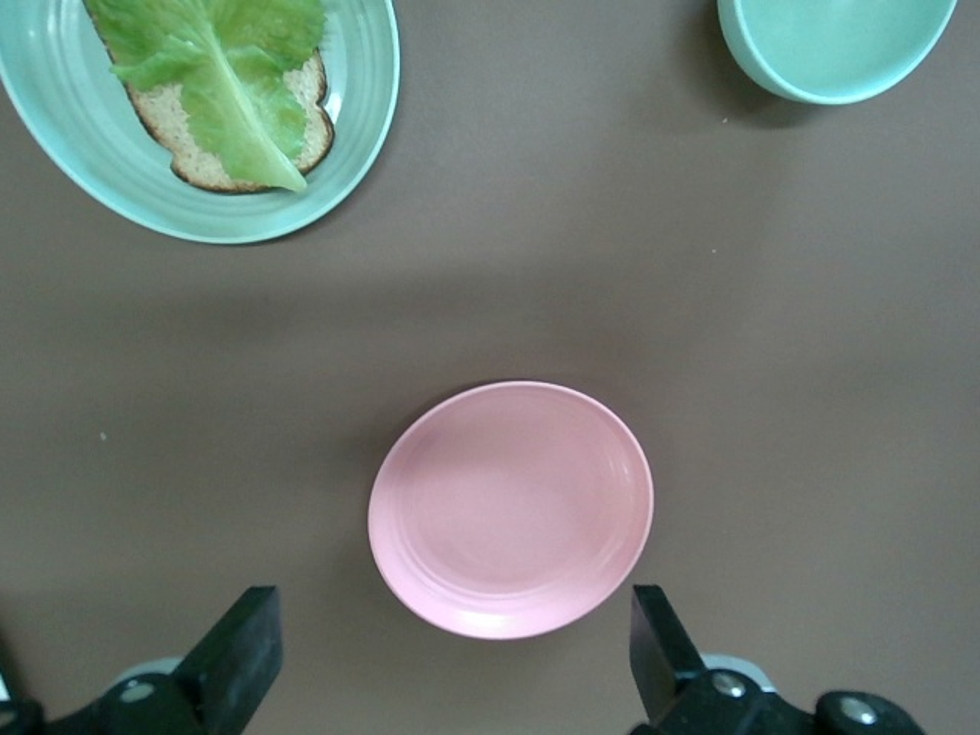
To close up the space between the gripper and the pink plate at pixel x=512, y=512, which way should the gripper move sideways? Format: JSON
=> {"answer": "right"}
Select the object closer to the gripper's fingertips: the green plate at pixel x=72, y=106 or the mint bowl at pixel x=818, y=52. Format: JSON
=> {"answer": "green plate"}
Down or up: in the picture, where is the pink plate at pixel x=512, y=512 compared with the mint bowl at pixel x=818, y=52? Format: JSON
=> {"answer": "down"}
